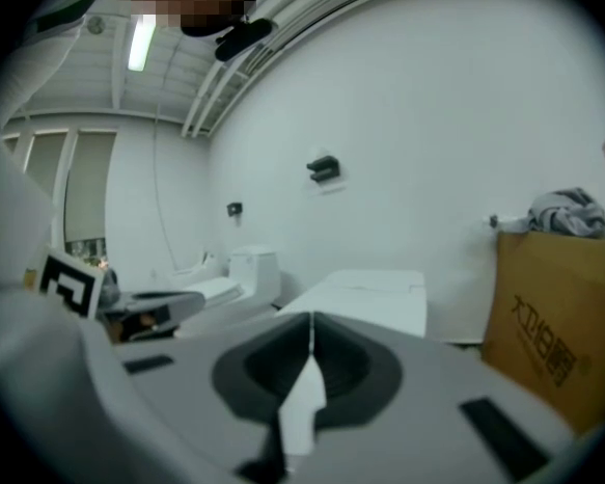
How far is the spot at (x=351, y=118) from me, looking through this camera in m? Digits only.
Answer: 0.73
Give me the depth of the spot at (x=209, y=232). [m] Digits only.
Answer: 2.38
Give me the range from the camera to the spot at (x=230, y=149). [m] Digits only.
Answer: 1.73
